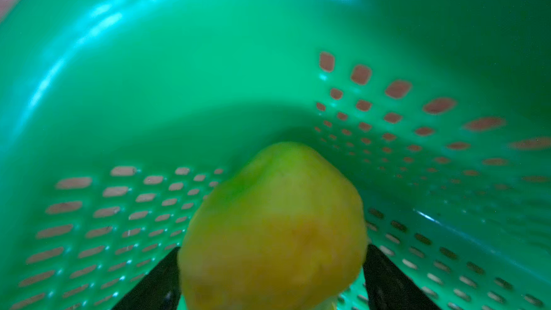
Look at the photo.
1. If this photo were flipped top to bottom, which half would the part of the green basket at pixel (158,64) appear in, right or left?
Left.
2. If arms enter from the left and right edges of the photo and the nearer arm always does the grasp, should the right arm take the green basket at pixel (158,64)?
No.
